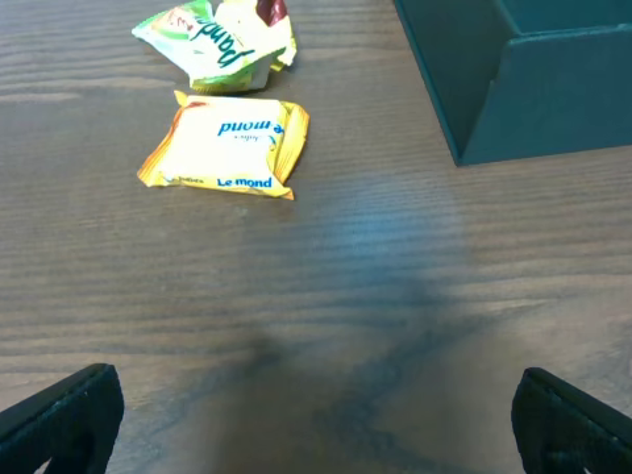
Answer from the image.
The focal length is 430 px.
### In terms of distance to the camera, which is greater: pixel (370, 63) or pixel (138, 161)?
pixel (370, 63)

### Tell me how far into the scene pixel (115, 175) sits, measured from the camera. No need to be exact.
240mm

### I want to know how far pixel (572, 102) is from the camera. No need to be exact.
195mm

